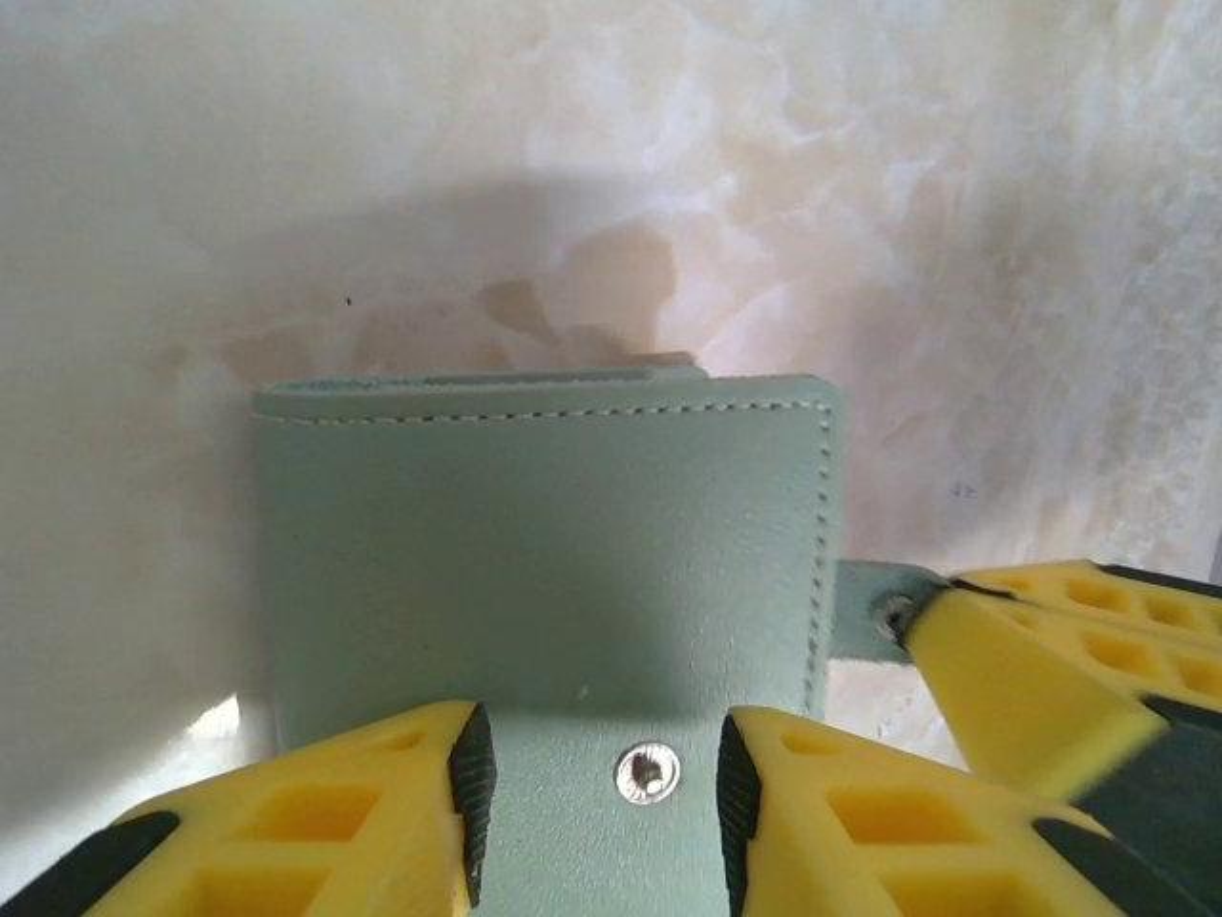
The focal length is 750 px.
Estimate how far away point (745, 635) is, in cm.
10.2
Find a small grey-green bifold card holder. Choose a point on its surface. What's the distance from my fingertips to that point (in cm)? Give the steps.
Where the fingertips would meet: pixel (604, 739), depth ≈ 9.4 cm
Small grey-green bifold card holder: pixel (592, 554), depth ≈ 9.5 cm
Ahead = object depth - fingertip depth = 9.5 - 9.4 = 0.1 cm
Right of the fingertips ≈ -0.2 cm
Down from the fingertips ≈ -2.3 cm
Distance = √(ahead² + right² + down²) = √(0.1² + (-0.2)² + (-2.3)²) = 2.3 cm
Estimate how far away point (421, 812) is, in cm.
6.4
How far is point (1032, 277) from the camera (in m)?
0.23
